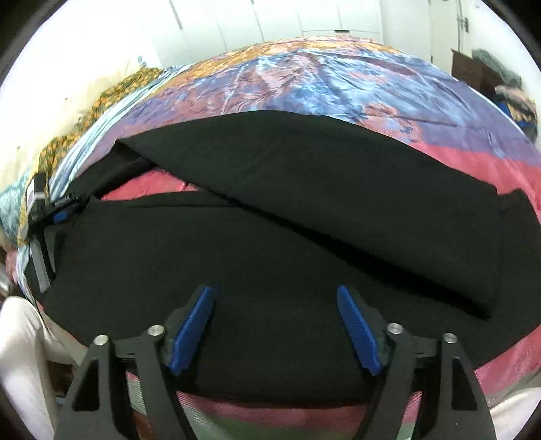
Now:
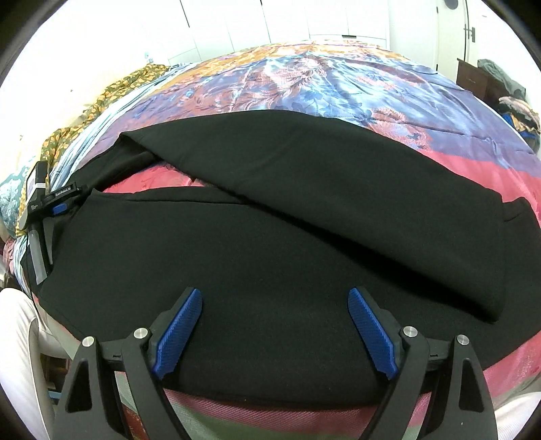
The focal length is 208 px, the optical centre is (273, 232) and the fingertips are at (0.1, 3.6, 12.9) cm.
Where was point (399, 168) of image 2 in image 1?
[388, 163]
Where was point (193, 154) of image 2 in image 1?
[186, 159]
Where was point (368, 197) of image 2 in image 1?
[355, 193]
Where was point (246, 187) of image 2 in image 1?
[237, 190]
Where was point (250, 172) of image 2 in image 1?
[241, 175]
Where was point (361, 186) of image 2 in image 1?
[349, 182]
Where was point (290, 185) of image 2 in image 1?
[278, 185]
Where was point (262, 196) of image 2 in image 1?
[252, 197]
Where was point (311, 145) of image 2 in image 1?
[300, 144]
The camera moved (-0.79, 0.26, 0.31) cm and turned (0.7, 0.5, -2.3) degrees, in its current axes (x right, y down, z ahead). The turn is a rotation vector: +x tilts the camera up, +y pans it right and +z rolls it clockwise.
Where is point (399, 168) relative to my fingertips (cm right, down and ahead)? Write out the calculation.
In image 1: (388, 163)
Lens distortion: too large to triangulate
Depth ≈ 14.4 cm
Right of the camera ≈ 10.5 cm
Down from the camera ≈ -5.3 cm
Offset = (right, down, depth) - fingertips = (10.5, -5.3, 14.4) - (0.1, 3.6, 12.9) = (10.4, -8.9, 1.5) cm
Between the fingers? no
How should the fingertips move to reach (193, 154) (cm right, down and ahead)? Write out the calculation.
In image 1: (186, 159)
Lens distortion: too large to triangulate
Depth ≈ 21.6 cm
Right of the camera ≈ -9.2 cm
Down from the camera ≈ -8.9 cm
Offset = (right, down, depth) - fingertips = (-9.2, -8.9, 21.6) - (0.1, 3.6, 12.9) = (-9.3, -12.5, 8.7) cm
Between the fingers? no
